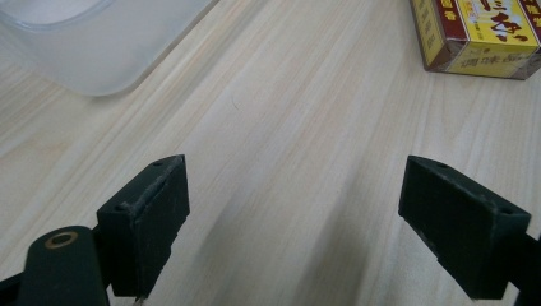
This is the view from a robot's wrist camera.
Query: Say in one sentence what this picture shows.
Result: A robot gripper's two dark jaws are open over a light wood-grain surface, with a translucent plastic container and a yellow and brown box near the top edge.
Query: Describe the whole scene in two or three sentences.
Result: The view looks down at a pale surface with a wood-grain pattern, with the dark jaws of a gripper coming in from the lower left and lower right. A translucent plastic container is partly visible at the top left, and a yellow and brown printed box sits at the top right. The surface between the jaws is empty.
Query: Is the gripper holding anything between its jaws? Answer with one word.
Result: No
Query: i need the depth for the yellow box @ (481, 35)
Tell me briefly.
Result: Somewhere near 14.3 cm.
